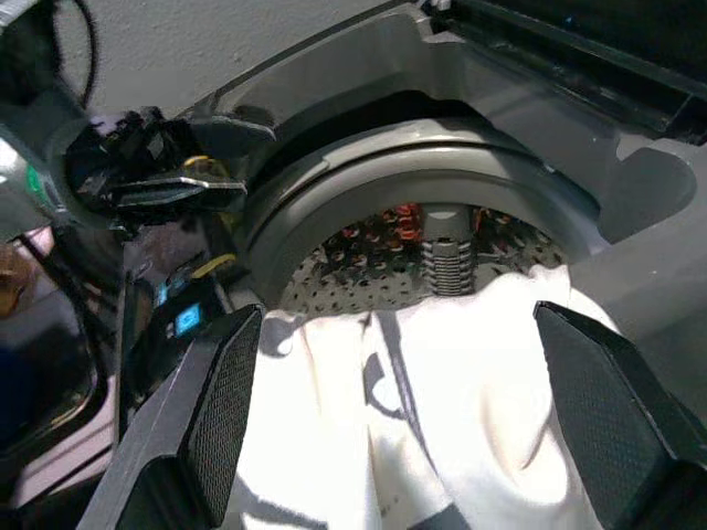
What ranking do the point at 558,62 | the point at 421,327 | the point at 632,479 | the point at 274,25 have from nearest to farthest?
the point at 632,479 < the point at 421,327 < the point at 558,62 < the point at 274,25

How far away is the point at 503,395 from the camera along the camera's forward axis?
0.151m

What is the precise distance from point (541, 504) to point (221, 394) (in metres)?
0.111

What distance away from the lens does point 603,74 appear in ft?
0.952

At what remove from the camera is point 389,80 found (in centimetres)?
51.0

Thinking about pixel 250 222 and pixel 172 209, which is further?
pixel 250 222

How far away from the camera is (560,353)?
100 millimetres

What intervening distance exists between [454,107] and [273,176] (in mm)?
228

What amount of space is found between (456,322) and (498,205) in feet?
1.280

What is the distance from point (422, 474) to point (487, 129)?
43.0cm

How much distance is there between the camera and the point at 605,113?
0.289m

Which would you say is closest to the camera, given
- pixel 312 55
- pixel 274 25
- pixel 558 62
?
pixel 558 62

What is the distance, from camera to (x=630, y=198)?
0.865 feet

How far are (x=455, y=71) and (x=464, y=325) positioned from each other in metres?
0.353

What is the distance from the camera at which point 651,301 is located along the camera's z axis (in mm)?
176

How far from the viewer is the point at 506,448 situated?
0.470 ft

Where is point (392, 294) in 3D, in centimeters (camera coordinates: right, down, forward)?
(6.0, 5.8, 69.5)

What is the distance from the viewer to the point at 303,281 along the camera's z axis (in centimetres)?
63.9

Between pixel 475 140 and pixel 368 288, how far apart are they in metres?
0.285

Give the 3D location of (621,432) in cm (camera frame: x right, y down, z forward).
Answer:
(4.5, 3.0, 7.5)

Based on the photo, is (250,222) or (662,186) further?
(250,222)

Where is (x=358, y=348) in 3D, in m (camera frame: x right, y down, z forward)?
(0.002, 0.037, 0.181)
